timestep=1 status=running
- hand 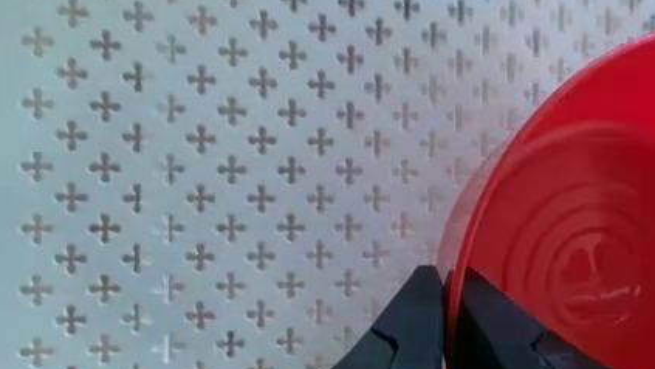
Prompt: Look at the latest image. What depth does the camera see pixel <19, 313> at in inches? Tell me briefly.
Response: Roughly 5.4 in from the viewpoint.

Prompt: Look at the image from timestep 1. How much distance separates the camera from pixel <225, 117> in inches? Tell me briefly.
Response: Roughly 5.4 in.

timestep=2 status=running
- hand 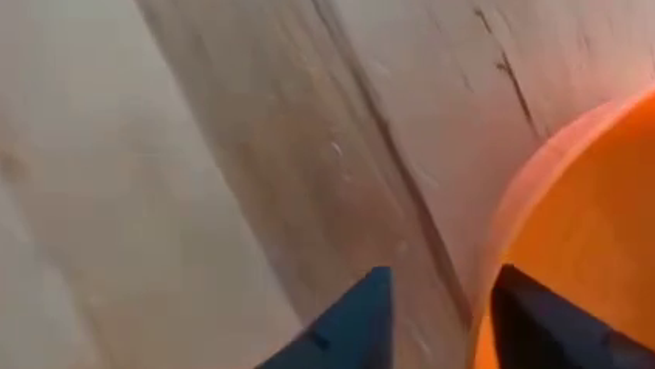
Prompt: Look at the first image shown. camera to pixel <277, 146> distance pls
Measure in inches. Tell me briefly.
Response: Roughly 5.4 in.

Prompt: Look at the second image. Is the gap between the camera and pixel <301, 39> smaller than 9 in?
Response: Yes.

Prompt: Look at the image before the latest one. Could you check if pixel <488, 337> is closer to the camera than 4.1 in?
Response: Yes.

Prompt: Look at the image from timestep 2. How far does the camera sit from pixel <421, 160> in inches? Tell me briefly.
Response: Its depth is about 4.8 in.

